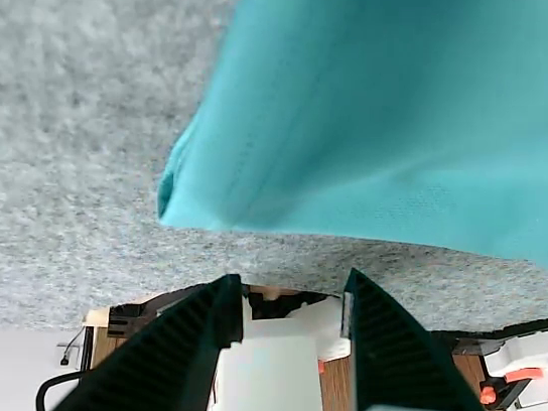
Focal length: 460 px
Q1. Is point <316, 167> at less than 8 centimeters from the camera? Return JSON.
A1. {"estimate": false}

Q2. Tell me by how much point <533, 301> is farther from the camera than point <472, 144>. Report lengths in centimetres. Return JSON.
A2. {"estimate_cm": 12}

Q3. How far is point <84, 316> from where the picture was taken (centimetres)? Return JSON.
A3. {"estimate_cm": 24}

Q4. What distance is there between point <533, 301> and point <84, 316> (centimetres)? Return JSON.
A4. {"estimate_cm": 24}

